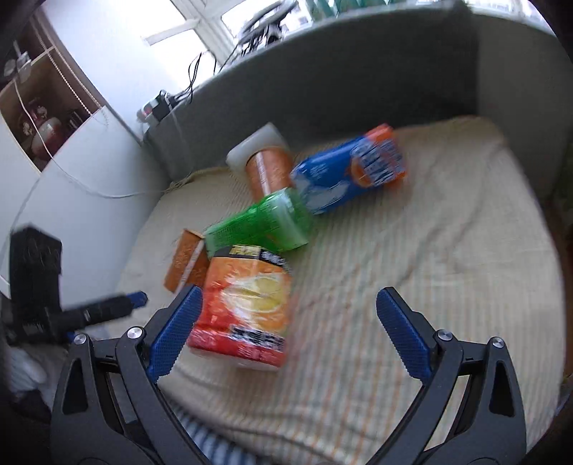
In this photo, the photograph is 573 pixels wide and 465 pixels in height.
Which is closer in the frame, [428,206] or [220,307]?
[220,307]

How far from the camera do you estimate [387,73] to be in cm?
25.4

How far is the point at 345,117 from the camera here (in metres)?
0.34

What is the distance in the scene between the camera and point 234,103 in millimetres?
379

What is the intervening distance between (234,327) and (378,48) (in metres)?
0.38

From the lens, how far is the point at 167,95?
1.487 ft

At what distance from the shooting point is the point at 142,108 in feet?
1.52

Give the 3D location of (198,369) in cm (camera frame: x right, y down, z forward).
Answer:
(-10.8, 17.3, 20.9)

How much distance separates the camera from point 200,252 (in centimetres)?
25.8

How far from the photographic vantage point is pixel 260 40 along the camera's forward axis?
0.34 m

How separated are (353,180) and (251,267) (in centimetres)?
13.6

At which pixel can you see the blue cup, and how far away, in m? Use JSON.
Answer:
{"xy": [349, 174], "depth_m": 0.218}

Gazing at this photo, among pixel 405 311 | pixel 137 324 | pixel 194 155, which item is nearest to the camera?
pixel 405 311

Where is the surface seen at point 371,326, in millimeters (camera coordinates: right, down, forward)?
(70, 84, 163)

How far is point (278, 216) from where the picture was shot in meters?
0.22

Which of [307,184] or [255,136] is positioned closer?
[307,184]

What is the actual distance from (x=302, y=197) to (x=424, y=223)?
5.22 inches

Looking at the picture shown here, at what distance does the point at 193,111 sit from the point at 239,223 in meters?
0.34
